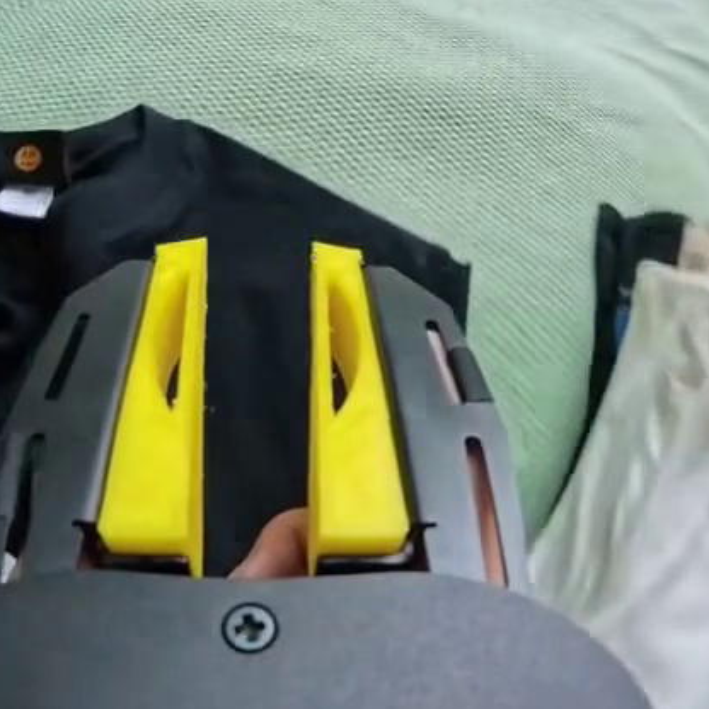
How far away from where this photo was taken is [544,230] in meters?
0.309

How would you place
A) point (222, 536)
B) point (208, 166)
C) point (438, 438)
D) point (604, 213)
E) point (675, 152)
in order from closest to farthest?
point (438, 438) < point (222, 536) < point (208, 166) < point (604, 213) < point (675, 152)

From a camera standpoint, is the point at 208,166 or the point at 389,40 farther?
the point at 389,40

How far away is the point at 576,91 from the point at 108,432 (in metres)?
0.456

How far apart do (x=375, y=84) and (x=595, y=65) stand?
26.0cm

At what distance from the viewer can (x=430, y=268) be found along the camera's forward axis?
27.4 centimetres

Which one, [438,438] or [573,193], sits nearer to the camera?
[438,438]

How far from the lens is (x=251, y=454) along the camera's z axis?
9.10 inches

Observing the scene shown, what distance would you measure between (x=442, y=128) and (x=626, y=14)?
0.432m

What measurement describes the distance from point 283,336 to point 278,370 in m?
0.018

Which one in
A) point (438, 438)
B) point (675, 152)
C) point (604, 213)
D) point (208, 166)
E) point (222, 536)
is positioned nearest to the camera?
point (438, 438)

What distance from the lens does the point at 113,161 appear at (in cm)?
24.1

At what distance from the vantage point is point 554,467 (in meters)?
0.263

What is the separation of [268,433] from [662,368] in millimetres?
188

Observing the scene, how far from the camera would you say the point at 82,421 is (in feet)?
0.229

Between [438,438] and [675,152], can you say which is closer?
[438,438]

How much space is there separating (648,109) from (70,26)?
54.0 centimetres

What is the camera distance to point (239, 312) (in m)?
0.247

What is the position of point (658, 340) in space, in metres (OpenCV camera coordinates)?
(0.144, -0.001, 0.204)

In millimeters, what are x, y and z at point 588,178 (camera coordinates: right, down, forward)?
(186, -127, 334)

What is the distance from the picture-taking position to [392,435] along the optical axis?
0.260 feet

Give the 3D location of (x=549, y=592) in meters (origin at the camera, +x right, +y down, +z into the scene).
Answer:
(0.092, 0.111, 0.203)

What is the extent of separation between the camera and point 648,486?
183mm
